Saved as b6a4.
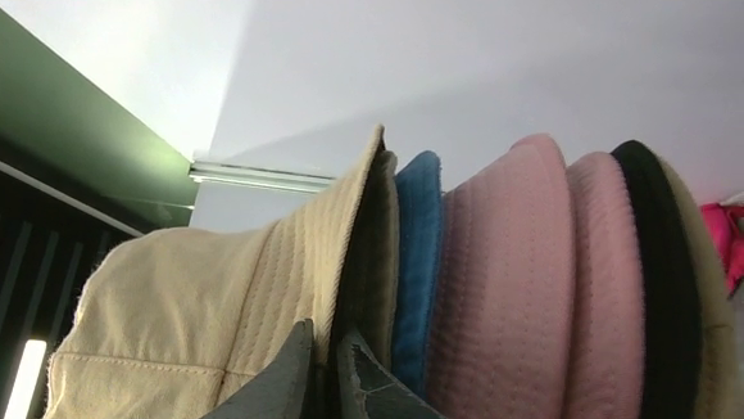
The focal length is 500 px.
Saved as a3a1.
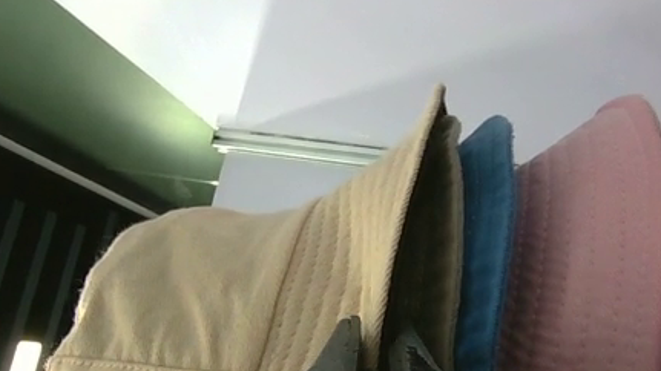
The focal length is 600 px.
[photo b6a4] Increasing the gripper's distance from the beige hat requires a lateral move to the right.
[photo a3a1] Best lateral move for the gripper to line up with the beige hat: left.
